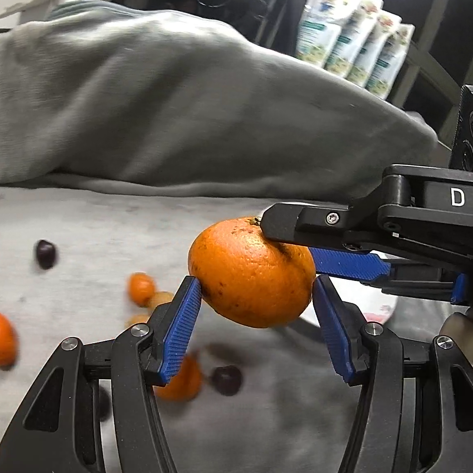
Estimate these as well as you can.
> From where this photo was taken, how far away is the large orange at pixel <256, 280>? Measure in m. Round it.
0.11 m
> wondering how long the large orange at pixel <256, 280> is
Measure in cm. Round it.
7 cm
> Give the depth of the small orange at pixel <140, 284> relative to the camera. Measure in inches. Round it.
7 in
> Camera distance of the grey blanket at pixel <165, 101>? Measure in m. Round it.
0.24 m
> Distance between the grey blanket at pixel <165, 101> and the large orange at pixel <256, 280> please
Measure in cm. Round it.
22 cm
